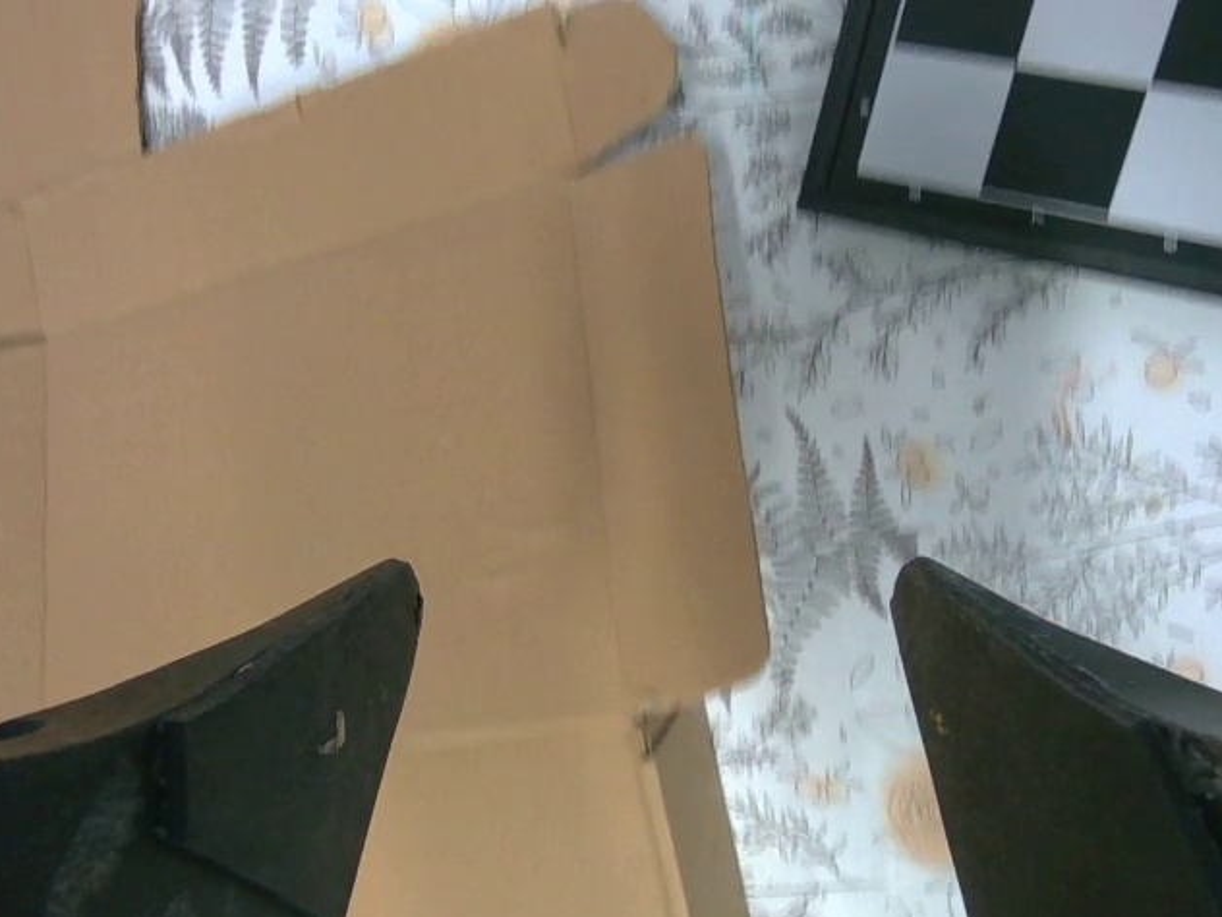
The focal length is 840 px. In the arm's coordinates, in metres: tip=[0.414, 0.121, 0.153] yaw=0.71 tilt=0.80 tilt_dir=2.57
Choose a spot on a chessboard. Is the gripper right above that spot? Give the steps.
Chessboard: at (1190, 144)
Going straight down, the gripper lands at: (747, 504)
Error right in the image ≈ 0.114 m
Error up in the image ≈ 0.097 m
Image right, in the arm's axes = (cos(yaw), sin(yaw)) = (cos(0.71), sin(0.71)) = (0.758, 0.652)
Image up, in the arm's axes = (-sin(yaw), cos(yaw)) = (-0.652, 0.758)
Move = error right * image right + error up * image up = 0.114 * (0.758, 0.652) + 0.097 * (-0.652, 0.758) = (0.023, 0.148) m
New position = tip + move = (0.414, 0.121) + (0.023, 0.148) = (0.437, 0.269) m
Distance to move = sqrt(0.023^2 + 0.148^2) = 0.150 m
Lined up (within 0.02 m)? 0.150 >= 0.02, so no
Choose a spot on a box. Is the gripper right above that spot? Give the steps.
Box: at (312, 347)
Going straight down, the gripper lands at: (747, 504)
Error right in the image ≈ -0.171 m
Error up in the image ≈ 0.047 m
Image right, in the arm's axes = (cos(yaw), sin(yaw)) = (cos(0.71), sin(0.71)) = (0.758, 0.652)
Image up, in the arm's axes = (-sin(yaw), cos(yaw)) = (-0.652, 0.758)
Move = error right * image right + error up * image up = -0.171 * (0.758, 0.652) + 0.047 * (-0.652, 0.758) = (-0.160, -0.076) m
New position = tip + move = (0.414, 0.121) + (-0.160, -0.076) = (0.254, 0.045) m
Distance to move = sqrt((-0.160)^2 + (-0.076)^2) = 0.177 m
Lined up (within 0.02 m)? 0.177 >= 0.02, so no
